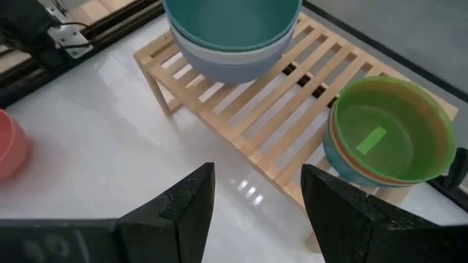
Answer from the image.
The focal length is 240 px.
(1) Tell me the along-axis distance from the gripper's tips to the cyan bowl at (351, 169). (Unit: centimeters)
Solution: 11.8 cm.
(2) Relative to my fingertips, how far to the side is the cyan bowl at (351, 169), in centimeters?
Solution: 10.7 cm right.
